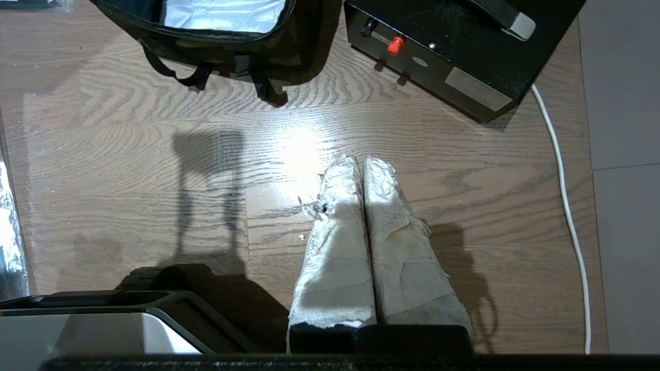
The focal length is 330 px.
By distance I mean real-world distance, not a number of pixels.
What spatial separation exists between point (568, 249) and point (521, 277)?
3.62 inches

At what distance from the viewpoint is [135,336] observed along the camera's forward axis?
35.5 cm

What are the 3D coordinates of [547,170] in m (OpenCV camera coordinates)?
(0.365, -0.028, 0.557)

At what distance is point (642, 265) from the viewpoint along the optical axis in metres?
0.48

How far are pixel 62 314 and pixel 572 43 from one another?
0.85m

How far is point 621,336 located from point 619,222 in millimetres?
186

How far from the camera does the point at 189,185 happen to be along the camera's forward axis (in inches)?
24.07

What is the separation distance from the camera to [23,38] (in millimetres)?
637

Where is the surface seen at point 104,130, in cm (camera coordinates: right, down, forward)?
(-43.6, -10.9, 62.5)

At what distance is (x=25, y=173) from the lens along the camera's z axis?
2.080 feet

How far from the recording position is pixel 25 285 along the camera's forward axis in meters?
0.62

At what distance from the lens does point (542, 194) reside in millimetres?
556

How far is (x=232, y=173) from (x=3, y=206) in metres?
0.45

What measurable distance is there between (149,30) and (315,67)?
0.876 feet

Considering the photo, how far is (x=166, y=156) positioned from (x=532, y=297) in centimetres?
69.5

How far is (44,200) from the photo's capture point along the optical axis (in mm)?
630

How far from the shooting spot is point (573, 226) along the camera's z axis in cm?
54.5

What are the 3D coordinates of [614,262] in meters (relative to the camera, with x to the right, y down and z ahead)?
(0.450, 0.121, 0.523)
